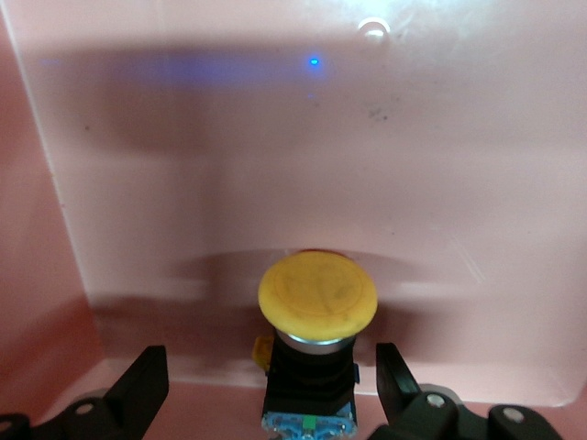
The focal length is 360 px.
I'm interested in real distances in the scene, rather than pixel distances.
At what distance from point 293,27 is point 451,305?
0.386ft

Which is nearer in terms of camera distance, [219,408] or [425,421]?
[425,421]

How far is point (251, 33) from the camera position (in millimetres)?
104

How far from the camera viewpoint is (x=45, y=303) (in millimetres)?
139

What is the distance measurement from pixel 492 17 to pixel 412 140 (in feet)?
0.127

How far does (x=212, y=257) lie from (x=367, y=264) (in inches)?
2.38

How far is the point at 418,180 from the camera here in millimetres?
120

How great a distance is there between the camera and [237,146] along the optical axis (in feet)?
0.390

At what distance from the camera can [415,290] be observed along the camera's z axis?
0.140 meters

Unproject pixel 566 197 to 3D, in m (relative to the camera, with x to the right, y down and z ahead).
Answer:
(0.092, -0.008, 0.119)

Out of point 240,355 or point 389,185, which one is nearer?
point 389,185

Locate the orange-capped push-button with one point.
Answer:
(316, 316)

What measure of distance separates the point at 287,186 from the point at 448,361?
107mm

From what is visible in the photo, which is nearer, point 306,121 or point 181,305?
point 306,121

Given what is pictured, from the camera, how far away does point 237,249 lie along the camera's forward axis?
137 mm

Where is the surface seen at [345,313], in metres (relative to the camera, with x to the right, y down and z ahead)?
(0.015, 0.028, 0.110)

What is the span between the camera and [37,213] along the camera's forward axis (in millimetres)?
128

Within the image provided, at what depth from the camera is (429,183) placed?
4.74 inches
